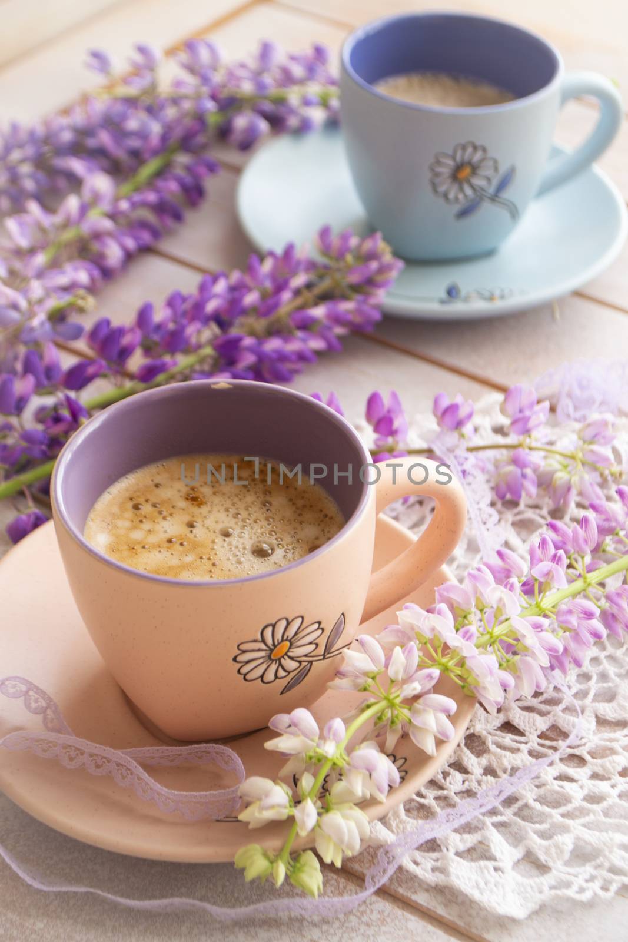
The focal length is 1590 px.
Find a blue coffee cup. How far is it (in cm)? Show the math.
Pixel: (459, 146)
Endpoints: (349, 160), (615, 89)
Apparent span = sqrt((615 - 349)**2 + (160 - 89)**2) = 275 px
True span ~ 10.4 cm
Distance = focal length * true span / apparent span = 1590 * 10.4 / 275 = 60.1 cm
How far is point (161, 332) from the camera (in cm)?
54.5
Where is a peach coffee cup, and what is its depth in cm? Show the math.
Pixel: (252, 615)
Endpoints: (91, 635), (430, 463)
Apparent span = sqrt((430 - 91)**2 + (635 - 463)**2) = 380 px
True span ~ 10.0 cm
Distance = focal length * true span / apparent span = 1590 * 10.0 / 380 = 41.8 cm
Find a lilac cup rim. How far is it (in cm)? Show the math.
Pixel: (183, 391)
Endpoints: (50, 490), (369, 461)
Apparent span = sqrt((369 - 50)**2 + (490 - 461)**2) = 320 px
True span ~ 8.5 cm
Distance = focal length * true span / apparent span = 1590 * 8.5 / 320 = 42.2 cm
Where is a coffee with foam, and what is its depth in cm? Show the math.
Pixel: (211, 518)
Endpoints: (86, 520), (341, 514)
Apparent span = sqrt((341 - 86)**2 + (520 - 514)**2) = 255 px
True span ~ 7.2 cm
Distance = focal length * true span / apparent span = 1590 * 7.2 / 255 = 44.9 cm
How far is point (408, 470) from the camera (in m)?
0.429
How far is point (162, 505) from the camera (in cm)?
45.6
